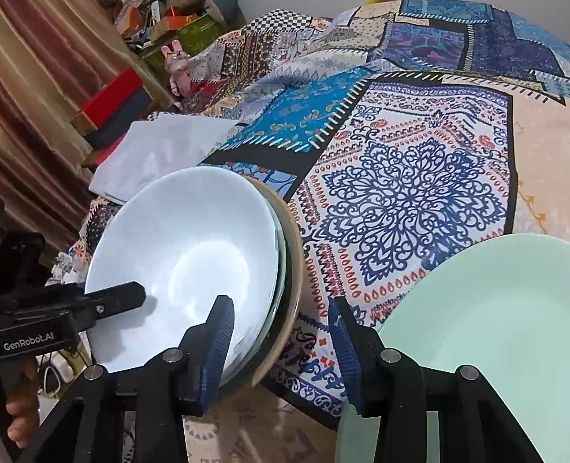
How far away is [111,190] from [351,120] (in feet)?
1.976

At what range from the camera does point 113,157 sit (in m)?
0.641

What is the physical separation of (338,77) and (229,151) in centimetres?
20.7

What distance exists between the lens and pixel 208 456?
122 millimetres

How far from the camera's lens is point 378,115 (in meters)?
0.246

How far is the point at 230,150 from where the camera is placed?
299 millimetres

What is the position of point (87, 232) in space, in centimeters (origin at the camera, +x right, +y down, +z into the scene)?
(-48.5, -0.1, 54.3)

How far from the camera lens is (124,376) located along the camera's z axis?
0.066 metres

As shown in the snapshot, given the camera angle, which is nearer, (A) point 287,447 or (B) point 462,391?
(B) point 462,391

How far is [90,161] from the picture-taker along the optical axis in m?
0.806

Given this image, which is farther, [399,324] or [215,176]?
[215,176]

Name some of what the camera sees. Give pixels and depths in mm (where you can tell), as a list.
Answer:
- patchwork cloth (409, 193): 184 mm
- pale green plate (515, 343)
- striped curtain (0, 79)

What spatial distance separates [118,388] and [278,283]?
78 mm

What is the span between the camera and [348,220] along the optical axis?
19.1cm

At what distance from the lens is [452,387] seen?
61 millimetres

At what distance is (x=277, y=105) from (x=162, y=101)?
2.868 feet

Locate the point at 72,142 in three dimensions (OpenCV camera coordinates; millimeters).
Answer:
(-1146, -496, 1091)

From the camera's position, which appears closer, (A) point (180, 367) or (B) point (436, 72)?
(A) point (180, 367)
